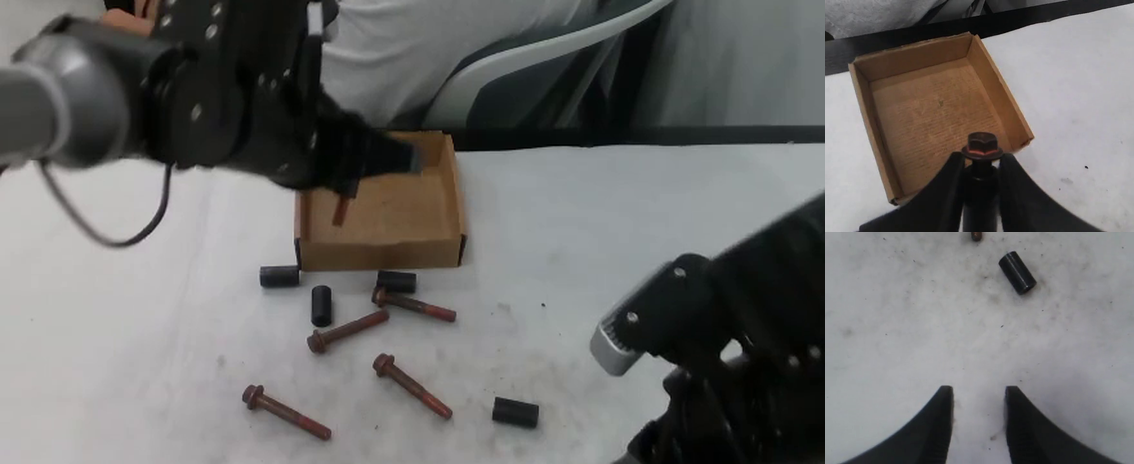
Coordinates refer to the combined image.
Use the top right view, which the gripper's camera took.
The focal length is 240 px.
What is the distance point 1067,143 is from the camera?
1.001ft

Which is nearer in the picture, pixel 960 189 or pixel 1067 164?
pixel 960 189

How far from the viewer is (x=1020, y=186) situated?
0.084 metres

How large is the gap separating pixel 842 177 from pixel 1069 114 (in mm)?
281

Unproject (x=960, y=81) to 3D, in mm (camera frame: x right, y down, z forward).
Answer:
(-26, -32, 320)

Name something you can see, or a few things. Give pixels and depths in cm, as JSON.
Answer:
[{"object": "bolt", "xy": [982, 146], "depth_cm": 10.6}, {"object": "dark sleeve", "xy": [979, 194], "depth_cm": 10.6}, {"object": "cardboard box", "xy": [863, 106], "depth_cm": 24.2}]

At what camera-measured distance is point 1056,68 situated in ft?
1.191

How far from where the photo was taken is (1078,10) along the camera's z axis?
440 millimetres

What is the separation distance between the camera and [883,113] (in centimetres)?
28.2

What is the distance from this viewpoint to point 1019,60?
14.11 inches

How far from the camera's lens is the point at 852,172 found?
0.814 feet

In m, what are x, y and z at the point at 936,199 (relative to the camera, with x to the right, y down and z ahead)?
(-0.014, 0.029, 0.074)

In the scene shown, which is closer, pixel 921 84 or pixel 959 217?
pixel 959 217

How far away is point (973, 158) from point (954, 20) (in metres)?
0.317

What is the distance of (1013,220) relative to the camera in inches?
3.18

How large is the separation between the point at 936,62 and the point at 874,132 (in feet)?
0.429

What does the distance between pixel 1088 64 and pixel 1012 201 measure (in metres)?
0.348

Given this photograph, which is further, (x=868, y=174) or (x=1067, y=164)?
(x=1067, y=164)
